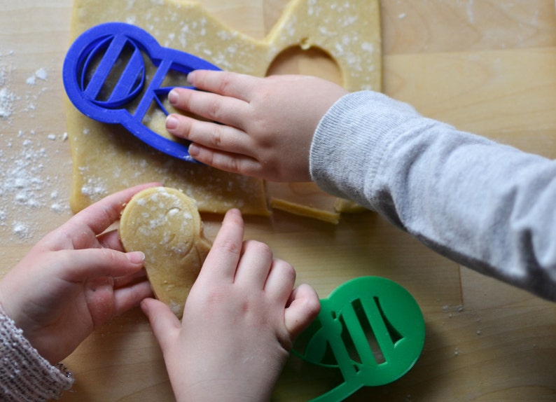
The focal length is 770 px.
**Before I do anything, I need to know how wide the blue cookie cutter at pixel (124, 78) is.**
59 mm

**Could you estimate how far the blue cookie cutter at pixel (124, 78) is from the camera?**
453 mm

